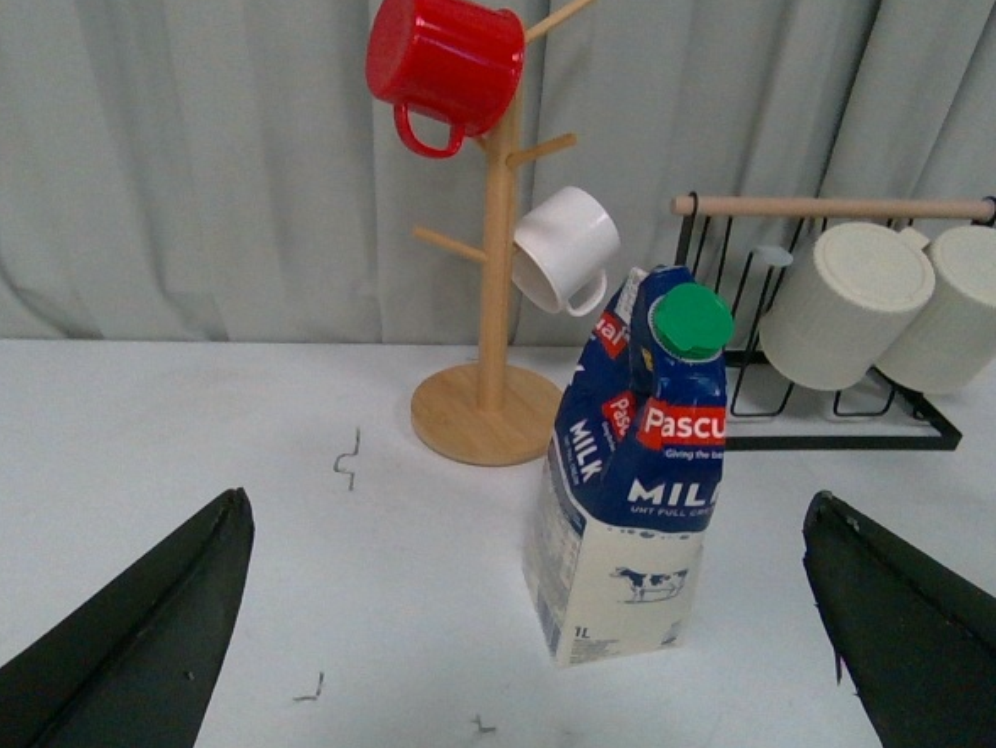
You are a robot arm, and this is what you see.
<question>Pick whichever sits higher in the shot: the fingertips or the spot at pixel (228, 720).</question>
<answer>The fingertips</answer>
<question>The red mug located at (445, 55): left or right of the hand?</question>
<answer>Left</answer>
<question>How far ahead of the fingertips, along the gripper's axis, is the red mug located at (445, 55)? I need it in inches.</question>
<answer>12.7 in</answer>
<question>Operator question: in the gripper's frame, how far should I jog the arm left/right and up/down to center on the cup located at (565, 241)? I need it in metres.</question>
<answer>Right by 0.069 m, down by 0.100 m</answer>
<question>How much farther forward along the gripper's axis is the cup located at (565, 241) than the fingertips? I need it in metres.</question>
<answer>0.376 m</answer>
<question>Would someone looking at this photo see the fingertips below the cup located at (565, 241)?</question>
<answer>Yes</answer>
